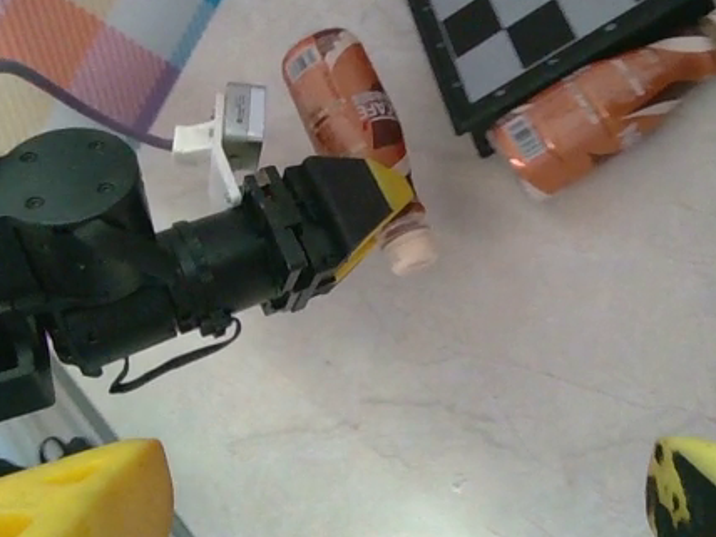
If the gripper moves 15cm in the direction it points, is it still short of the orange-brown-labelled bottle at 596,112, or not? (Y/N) Y
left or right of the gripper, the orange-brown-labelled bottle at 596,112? Right, I think.
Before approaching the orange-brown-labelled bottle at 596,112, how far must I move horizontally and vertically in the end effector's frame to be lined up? Move the gripper 11.3cm right and 3.8cm down.
